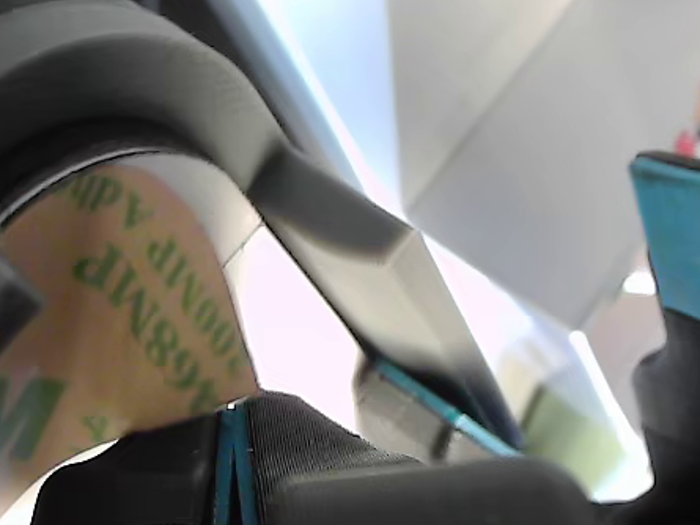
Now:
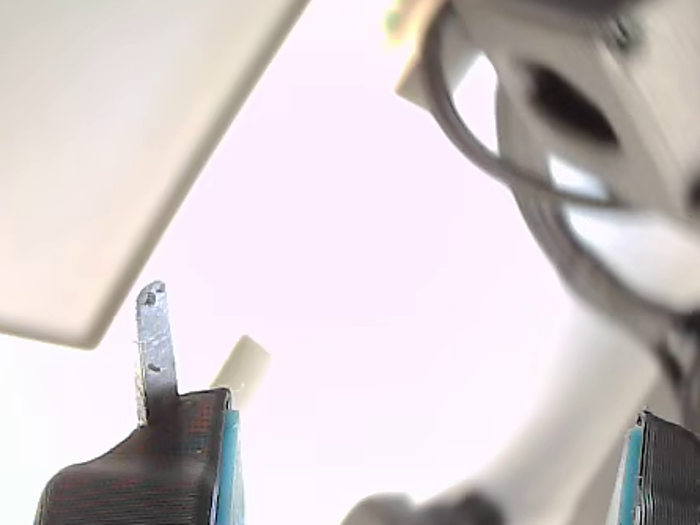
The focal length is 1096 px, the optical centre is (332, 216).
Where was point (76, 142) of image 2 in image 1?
out of view
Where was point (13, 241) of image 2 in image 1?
out of view
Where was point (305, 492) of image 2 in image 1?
out of view
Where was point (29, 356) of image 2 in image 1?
out of view
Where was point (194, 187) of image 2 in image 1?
out of view
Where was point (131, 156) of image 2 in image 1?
out of view
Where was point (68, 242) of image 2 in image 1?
out of view
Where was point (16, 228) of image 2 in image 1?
out of view
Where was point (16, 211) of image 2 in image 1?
out of view
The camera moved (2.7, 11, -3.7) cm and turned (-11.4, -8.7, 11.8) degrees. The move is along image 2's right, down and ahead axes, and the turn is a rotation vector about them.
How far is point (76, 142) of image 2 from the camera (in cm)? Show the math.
Match in image 1: out of view, so can't triangulate
Depth ~ 21.9 cm
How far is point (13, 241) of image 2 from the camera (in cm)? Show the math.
Match in image 1: out of view, so can't triangulate
Depth ~ 21.9 cm
